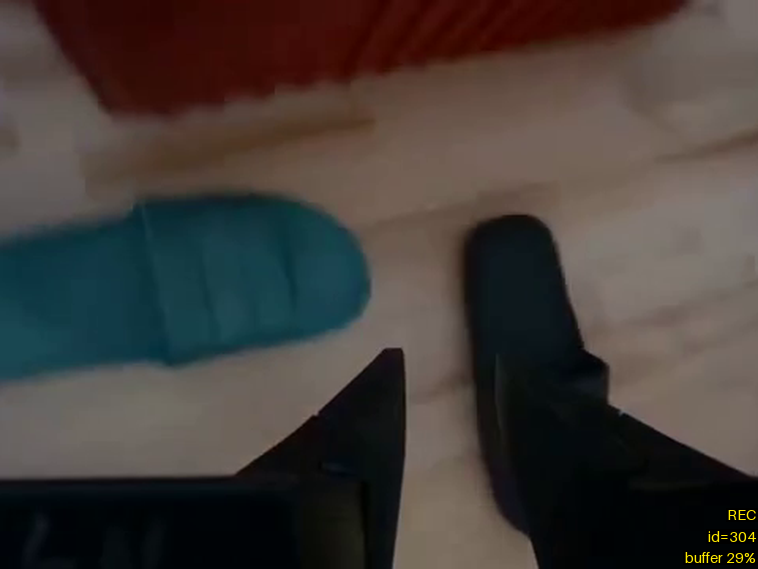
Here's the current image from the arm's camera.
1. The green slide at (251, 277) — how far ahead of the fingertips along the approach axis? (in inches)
7.4 inches
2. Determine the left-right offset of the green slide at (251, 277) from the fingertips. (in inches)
4.0 inches left
